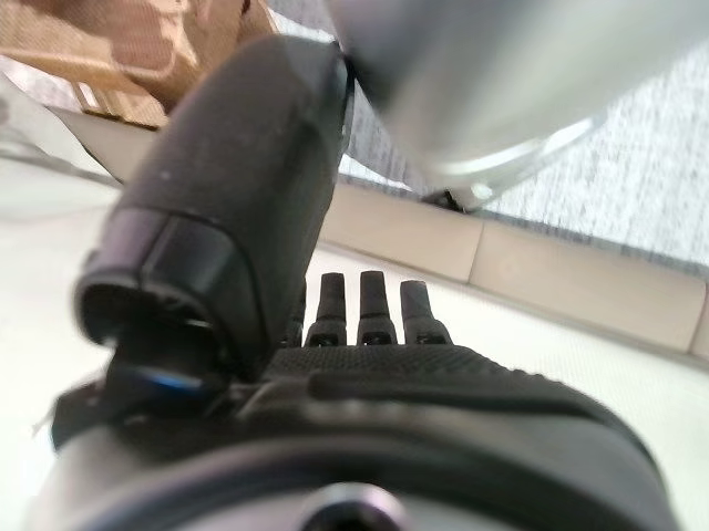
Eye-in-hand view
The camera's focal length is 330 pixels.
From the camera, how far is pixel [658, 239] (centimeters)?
49.4 centimeters.
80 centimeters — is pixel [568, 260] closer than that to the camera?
Yes.
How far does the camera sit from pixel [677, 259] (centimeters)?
49.1 centimeters.
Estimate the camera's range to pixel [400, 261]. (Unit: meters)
0.373 meters.
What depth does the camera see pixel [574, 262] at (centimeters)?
34.4 centimeters.
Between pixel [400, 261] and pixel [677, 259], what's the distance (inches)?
17.9 inches.
